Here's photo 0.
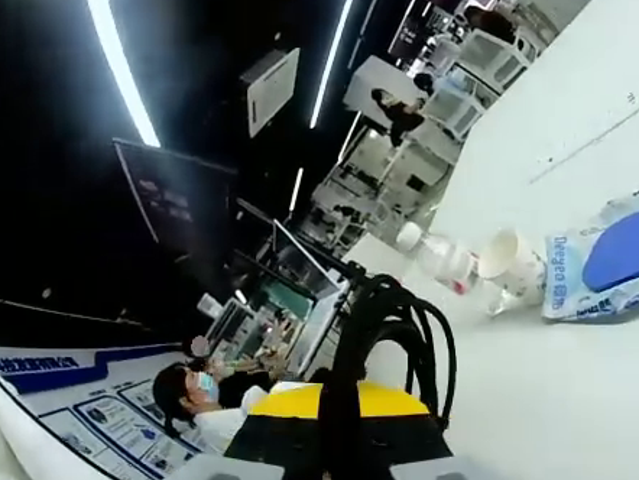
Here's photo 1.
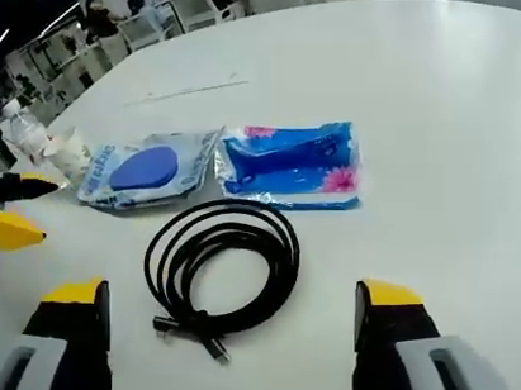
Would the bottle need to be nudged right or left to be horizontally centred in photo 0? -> left
